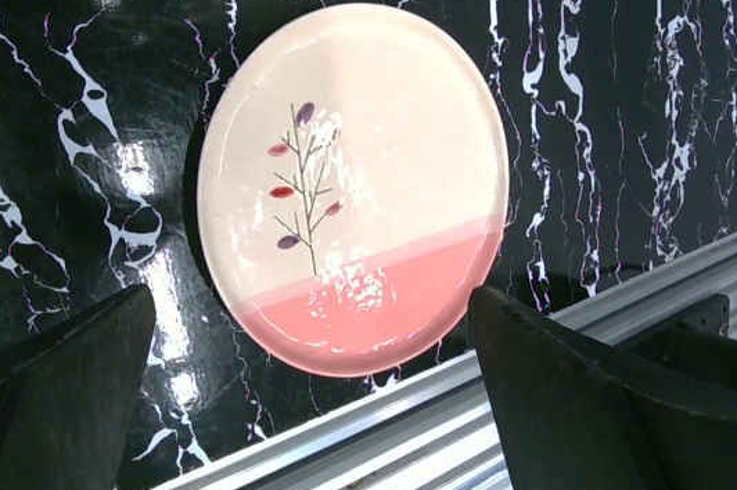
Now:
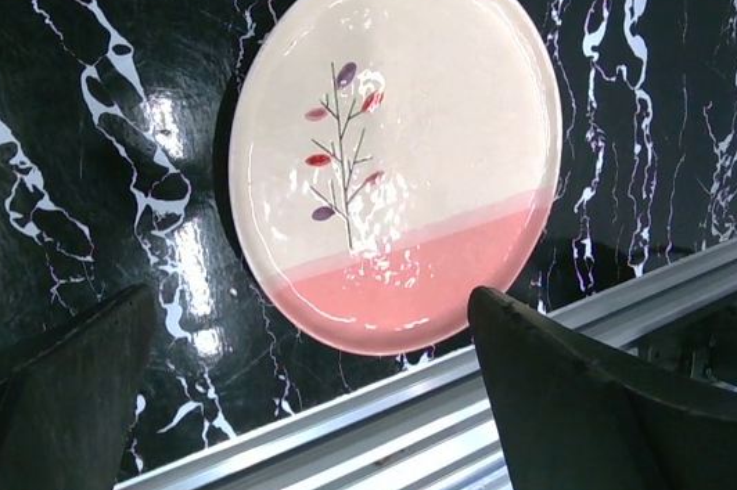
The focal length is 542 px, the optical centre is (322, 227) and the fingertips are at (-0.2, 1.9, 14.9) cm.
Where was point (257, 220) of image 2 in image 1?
[225, 249]
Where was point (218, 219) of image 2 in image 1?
[188, 249]
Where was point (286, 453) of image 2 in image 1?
[261, 479]
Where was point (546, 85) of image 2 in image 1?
[490, 119]
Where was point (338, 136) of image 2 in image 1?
[299, 169]
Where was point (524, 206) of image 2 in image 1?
[478, 232]
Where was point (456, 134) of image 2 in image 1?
[410, 166]
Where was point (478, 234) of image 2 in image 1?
[436, 258]
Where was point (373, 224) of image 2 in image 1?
[336, 251]
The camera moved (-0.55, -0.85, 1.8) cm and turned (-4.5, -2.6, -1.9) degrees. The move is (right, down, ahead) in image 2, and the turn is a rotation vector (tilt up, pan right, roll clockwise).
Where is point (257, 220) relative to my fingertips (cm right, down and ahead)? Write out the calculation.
In image 1: (225, 249)
Lens distortion: small
Corrected for the turn = (225, 249) rotated by (4.5, 2.6, 1.9) degrees = (250, 204)
Shift in y = 204 − 220 = -16 px
Pixels from centre = 204 − 227 = -23 px
Depth = (focal length × move down − pixels from centre × move ahead) ÷ shift = (542 × (-0.85) − (-23) × 1.8) ÷ (-16) = (-460.7 − (-41.4)) ÷ (-16) = -419.3 ÷ (-16) = 26.2 cm
Right of the camera = (x − centre x) × depth ÷ focal length = (257 − 322) × 26.2 ÷ 542 = -3.1 cm
Down from the camera = (y − centre y) × depth ÷ focal length = (220 − 227) × 26.2 ÷ 542 = -0.3 cm
From the fingertips = (right, down, depth) − fingertips = (-3.1, -0.3, 26.2) − (-0.2, 1.9, 14.9) = (-2.9, -2.2, 11.3) cm
Between the fingers? no
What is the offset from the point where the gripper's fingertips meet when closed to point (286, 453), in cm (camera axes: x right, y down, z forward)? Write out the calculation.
In image 1: (261, 479)
Lens distortion: small
Corrected for the turn = (261, 479) rotated by (4.5, 2.6, 1.9) degrees = (280, 426)
Shift in y = 426 − 453 = -27 px
Pixels from centre = 426 − 227 = 199 px
Depth = (focal length × move down − pixels from centre × move ahead) ÷ shift = (542 × (-0.85) − 199 × 1.8) ÷ (-27) = (-460.7 − 358.2) ÷ (-27) = -818.9 ÷ (-27) = 30.3 cm
Right of the camera = (x − centre x) × depth ÷ focal length = (286 − 322) × 30.3 ÷ 542 = -2.0 cm
Down from the camera = (y − centre y) × depth ÷ focal length = (453 − 227) × 30.3 ÷ 542 = 12.6 cm
From the fingertips = (right, down, depth) − fingertips = (-2.0, 12.6, 30.3) − (-0.2, 1.9, 14.9) = (-1.8, 10.7, 15.4) cm
Between the fingers? no
